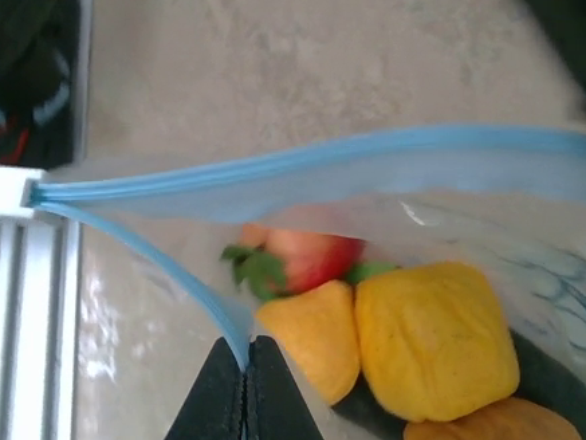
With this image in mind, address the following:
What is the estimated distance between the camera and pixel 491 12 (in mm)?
442

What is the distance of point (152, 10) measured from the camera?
43.0 cm

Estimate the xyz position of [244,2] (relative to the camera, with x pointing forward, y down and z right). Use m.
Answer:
(0.436, -0.185, -0.041)

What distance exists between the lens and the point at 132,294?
0.35 metres

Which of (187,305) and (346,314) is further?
(187,305)

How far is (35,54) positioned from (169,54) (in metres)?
0.11

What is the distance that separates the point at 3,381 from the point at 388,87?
0.34 m

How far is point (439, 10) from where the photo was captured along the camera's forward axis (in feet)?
1.45

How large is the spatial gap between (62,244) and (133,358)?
0.10 meters

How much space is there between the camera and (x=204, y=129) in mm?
395

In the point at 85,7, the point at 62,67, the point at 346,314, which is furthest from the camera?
the point at 85,7

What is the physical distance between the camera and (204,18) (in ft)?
1.41

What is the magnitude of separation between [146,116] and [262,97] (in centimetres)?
9.1

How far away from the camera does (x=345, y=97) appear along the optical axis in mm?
409

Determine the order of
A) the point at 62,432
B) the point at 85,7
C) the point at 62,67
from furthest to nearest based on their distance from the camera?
the point at 85,7 → the point at 62,67 → the point at 62,432

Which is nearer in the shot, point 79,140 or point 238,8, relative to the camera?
point 79,140

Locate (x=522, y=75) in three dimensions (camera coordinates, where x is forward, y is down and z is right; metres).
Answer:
(0.423, -0.113, 0.178)

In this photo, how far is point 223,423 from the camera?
0.07 m

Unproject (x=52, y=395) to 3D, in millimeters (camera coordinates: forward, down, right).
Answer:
(329, 112, -153)

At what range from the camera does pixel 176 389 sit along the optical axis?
33.5 cm

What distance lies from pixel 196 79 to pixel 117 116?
2.70 inches

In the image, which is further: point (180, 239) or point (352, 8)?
point (352, 8)

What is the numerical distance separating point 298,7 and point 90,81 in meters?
0.18
